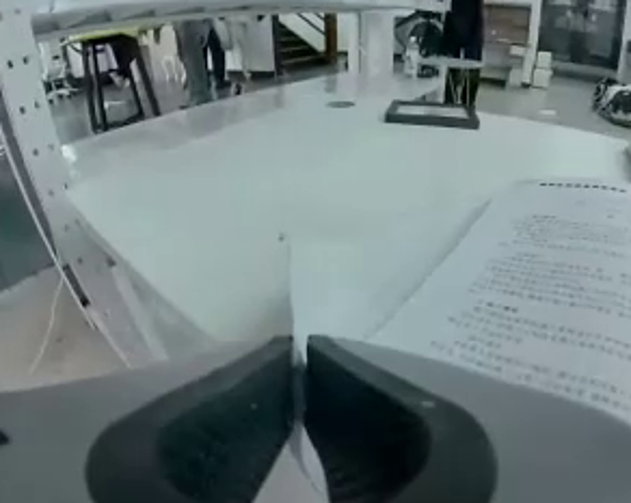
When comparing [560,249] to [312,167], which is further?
[312,167]

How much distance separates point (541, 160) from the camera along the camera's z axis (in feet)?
1.190

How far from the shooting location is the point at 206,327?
0.649ft

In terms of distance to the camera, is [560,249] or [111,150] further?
[111,150]

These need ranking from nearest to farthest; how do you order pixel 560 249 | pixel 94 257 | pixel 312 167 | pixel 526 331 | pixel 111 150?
pixel 526 331 < pixel 560 249 < pixel 312 167 < pixel 94 257 < pixel 111 150

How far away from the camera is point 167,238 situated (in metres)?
0.272

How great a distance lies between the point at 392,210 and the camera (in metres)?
0.293

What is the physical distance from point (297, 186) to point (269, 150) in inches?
4.78

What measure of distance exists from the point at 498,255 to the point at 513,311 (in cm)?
4.8

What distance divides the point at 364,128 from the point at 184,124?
70.7 centimetres

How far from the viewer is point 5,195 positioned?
55.21 inches

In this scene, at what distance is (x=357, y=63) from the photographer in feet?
6.217

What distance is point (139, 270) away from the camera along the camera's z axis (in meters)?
0.239

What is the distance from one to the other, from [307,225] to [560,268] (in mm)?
191

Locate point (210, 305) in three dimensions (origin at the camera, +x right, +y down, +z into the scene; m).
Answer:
(-0.068, 0.037, 0.212)

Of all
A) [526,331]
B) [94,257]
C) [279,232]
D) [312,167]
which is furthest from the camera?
[94,257]

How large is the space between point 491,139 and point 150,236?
0.458 metres

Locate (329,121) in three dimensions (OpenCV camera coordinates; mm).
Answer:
(25, -217, 518)

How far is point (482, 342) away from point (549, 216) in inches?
5.51

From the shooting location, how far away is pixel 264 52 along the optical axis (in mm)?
3446

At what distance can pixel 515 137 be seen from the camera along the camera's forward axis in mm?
430

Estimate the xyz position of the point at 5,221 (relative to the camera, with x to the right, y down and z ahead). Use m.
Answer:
(-1.470, -0.062, 1.191)

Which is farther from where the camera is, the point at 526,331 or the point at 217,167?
the point at 217,167
